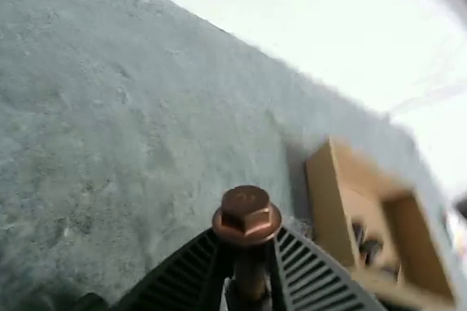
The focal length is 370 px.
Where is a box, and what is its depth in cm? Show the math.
Location: (333, 172)
Edges: (307, 162), (455, 302)
Apparent span = sqrt((455 - 307)**2 + (302 - 162)**2) = 204 px
True span ~ 19.8 cm
Distance from the camera = focal length * true span / apparent span = 370 * 19.8 / 204 = 35.9 cm
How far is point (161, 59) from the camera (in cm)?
31.6
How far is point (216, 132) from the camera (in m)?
0.31
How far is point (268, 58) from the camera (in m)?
0.46
